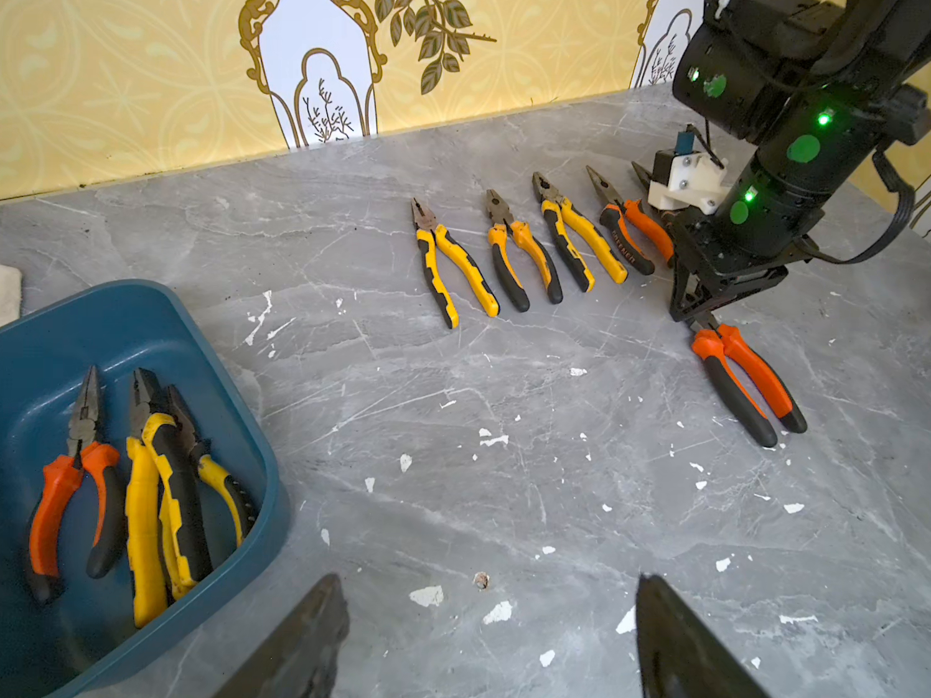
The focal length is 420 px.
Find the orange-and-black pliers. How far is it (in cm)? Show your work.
Location: (749, 366)
Endpoints: (720, 397), (766, 362)
Size in pixels = √((766 − 720)² + (397 − 362)²) = 58 px
Physical size ≈ 5.0 cm
Distance = focal length × physical size ÷ size in pixels = 420 × 5.0 ÷ 58 = 36.2 cm
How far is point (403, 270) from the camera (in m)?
0.43
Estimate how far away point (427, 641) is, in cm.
26.2
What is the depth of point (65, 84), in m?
0.43
